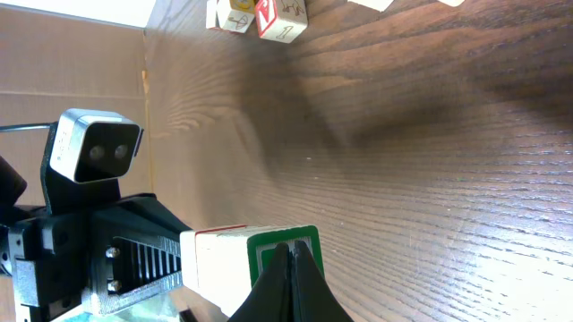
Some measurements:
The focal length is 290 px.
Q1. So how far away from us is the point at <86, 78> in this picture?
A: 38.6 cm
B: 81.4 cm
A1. B

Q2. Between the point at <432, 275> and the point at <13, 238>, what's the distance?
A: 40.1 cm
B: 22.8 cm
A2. B

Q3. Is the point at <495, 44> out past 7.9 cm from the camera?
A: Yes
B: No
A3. A

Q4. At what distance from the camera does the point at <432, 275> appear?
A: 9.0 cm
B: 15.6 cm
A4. B

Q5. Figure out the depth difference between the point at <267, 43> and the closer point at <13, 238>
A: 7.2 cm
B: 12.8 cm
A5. B

